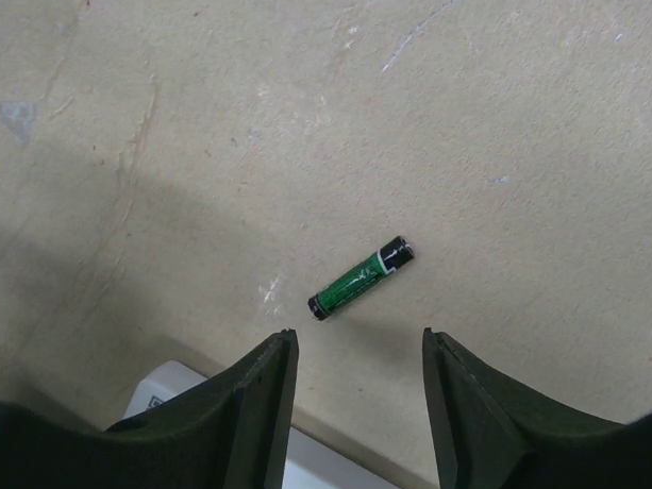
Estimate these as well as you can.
Operator: Tell me the distance between the camera and the surface at (604, 238). In m, please. Number only.
Robot: 0.154
Operator: Tell me the distance between the camera and the surface at (59, 37). In m, please. Number only.
Robot: 0.185
Operator: Tell me the distance between the camera and the surface at (143, 209). In m, please. Number only.
Robot: 0.189
Operator: Tell me the distance between the camera and the surface at (113, 173). In m, please. Number only.
Robot: 0.189
Operator: Tell me the distance between the camera and the surface at (45, 423). In m, please. Number only.
Robot: 0.039
Operator: Tell me the distance between the camera and the surface at (618, 229). In m, please. Number only.
Robot: 0.152
Operator: So how far is the surface at (618, 229) from the surface at (45, 423) in m? Number only.
Robot: 0.170
